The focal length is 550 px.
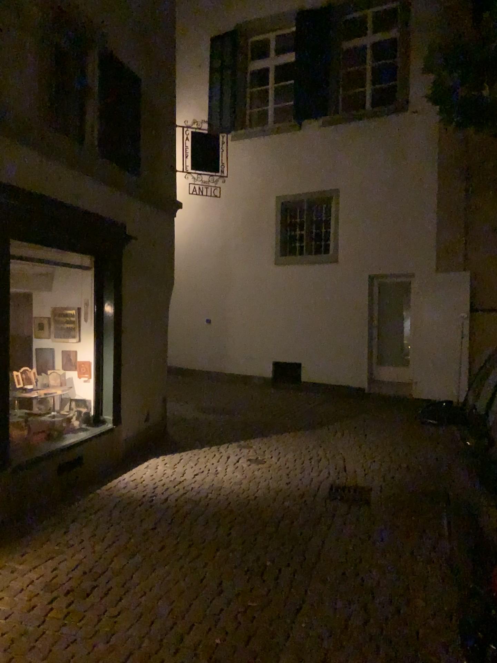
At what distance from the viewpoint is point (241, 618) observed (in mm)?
2891

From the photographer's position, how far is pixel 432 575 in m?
3.40

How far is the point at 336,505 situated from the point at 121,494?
1.78 m

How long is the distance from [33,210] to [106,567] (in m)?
2.63

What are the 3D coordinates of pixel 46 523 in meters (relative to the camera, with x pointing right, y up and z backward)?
(-1.44, -1.42, -3.95)

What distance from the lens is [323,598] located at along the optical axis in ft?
10.3

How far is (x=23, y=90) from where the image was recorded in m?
4.02

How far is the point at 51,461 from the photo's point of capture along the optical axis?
14.9ft

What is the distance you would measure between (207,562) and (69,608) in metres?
0.91

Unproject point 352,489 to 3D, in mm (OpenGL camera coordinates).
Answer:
(940, -1484, -4957)

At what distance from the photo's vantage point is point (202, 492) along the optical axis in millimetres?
4668

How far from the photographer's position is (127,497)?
449 cm

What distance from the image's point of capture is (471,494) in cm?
216

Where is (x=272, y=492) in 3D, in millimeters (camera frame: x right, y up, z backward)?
(211, -1454, -4781)

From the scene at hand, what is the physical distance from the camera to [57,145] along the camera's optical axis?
4.47m

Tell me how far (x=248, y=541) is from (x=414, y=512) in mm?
1437
